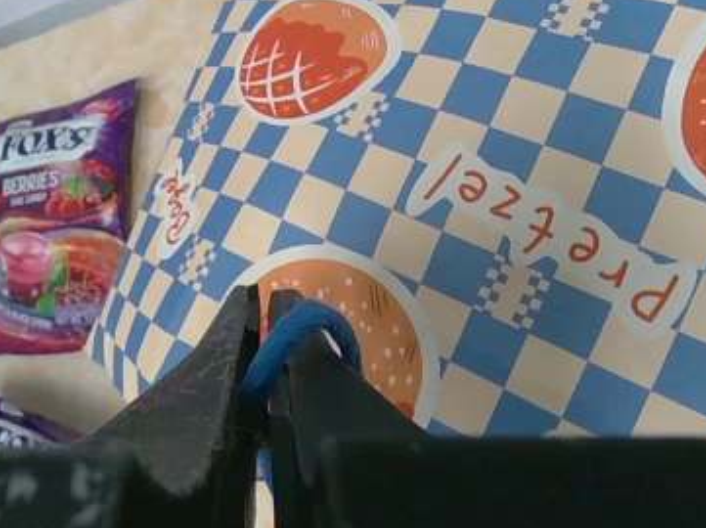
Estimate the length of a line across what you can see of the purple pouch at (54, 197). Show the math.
Physical size: about 15.8 cm
Edge pixels: (44, 353), (61, 105)
Size in the image = sqrt((61 - 44)^2 + (353 - 105)^2) = 249 px
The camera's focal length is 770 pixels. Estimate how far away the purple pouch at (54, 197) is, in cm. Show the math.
Depth = focal length * physical size / size in the image = 770 * 15.8 / 249 = 48.9 cm
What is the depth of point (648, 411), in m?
0.133
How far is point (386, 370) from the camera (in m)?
0.153
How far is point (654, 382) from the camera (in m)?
0.134
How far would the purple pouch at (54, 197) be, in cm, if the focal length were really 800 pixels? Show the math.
Depth = focal length * physical size / size in the image = 800 * 15.8 / 249 = 50.8 cm
